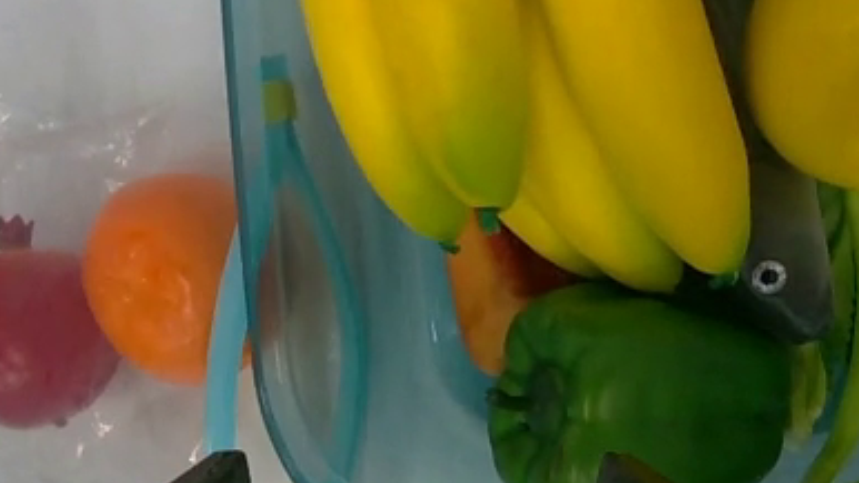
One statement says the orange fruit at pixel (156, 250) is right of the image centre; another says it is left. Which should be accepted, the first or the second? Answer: The second.
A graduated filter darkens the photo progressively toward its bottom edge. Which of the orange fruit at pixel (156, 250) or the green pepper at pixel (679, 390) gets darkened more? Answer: The green pepper.
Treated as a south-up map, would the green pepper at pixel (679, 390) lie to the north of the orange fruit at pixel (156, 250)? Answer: Yes.
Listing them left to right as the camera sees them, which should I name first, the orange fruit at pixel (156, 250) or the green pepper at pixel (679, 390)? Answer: The orange fruit.
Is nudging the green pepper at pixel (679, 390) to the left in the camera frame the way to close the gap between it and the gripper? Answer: Yes.
